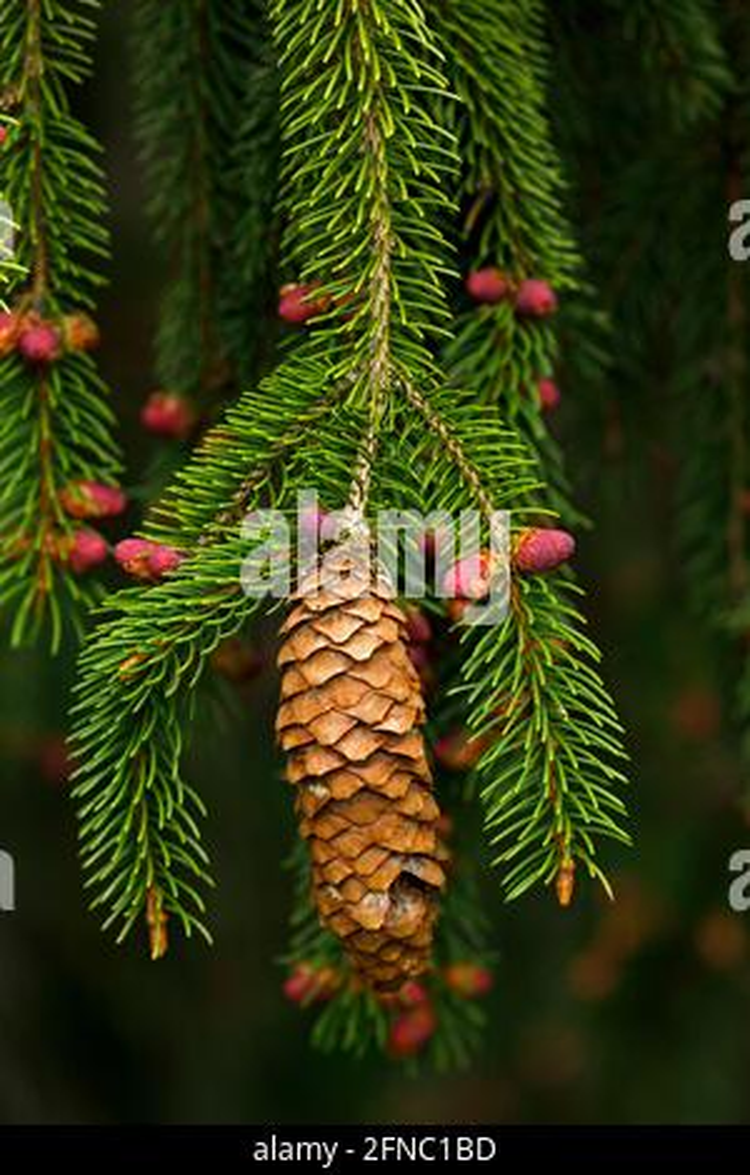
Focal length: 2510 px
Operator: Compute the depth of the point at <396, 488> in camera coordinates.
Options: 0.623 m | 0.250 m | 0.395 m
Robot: 0.623 m
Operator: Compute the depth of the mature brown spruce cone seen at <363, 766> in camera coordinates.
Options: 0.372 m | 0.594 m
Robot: 0.594 m
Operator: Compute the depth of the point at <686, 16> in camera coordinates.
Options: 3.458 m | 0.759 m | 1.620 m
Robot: 0.759 m
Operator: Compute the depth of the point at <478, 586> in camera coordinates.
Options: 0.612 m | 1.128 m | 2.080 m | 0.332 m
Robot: 0.612 m
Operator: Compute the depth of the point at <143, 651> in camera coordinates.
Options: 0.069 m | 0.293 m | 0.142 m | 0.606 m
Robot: 0.606 m
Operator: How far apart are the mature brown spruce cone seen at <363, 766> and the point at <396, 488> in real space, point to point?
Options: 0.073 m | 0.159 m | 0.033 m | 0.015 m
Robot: 0.073 m
